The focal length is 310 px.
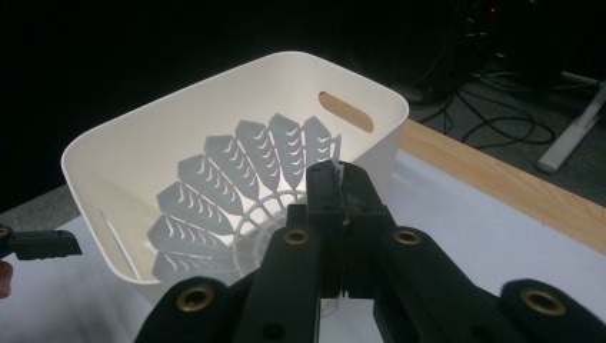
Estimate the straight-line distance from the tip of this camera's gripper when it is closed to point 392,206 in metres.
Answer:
0.283

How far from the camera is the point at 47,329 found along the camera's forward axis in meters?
0.294

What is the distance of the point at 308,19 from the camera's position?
1.488 metres

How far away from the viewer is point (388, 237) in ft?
0.241

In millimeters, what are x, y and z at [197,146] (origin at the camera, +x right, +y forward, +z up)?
(-117, 347, 27)

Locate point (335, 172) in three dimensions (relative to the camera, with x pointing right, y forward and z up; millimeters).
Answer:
(12, 113, 0)

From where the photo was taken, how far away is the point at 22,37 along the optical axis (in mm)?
867

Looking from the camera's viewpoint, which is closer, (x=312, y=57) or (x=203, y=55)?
(x=312, y=57)

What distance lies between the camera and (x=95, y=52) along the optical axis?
3.257ft

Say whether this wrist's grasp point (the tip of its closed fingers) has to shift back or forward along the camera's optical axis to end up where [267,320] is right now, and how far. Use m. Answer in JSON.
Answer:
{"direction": "back", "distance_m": 0.061}

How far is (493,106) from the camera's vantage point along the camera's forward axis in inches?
61.79

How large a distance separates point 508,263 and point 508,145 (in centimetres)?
127.9

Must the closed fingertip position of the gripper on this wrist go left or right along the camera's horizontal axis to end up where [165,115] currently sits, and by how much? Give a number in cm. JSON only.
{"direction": "left", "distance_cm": 14.3}

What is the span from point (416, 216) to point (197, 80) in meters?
1.178

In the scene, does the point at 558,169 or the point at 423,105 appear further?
the point at 423,105

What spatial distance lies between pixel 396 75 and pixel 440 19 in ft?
1.035

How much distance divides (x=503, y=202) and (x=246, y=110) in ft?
1.125

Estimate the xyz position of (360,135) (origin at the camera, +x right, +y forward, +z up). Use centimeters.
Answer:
(6.5, 34.6, 4.0)

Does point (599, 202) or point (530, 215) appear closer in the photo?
point (530, 215)

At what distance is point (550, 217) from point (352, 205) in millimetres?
411

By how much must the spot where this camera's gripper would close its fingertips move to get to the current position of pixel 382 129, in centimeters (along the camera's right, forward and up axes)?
(7.1, 20.0, 4.8)

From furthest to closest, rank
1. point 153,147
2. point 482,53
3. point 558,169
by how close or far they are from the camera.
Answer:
point 482,53 → point 558,169 → point 153,147

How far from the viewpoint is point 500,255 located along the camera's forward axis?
0.321m

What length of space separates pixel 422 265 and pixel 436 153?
44.1 centimetres

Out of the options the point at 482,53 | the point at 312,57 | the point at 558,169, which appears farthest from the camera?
the point at 482,53

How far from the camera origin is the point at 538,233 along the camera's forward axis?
33.6 cm

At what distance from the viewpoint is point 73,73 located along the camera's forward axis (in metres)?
0.984
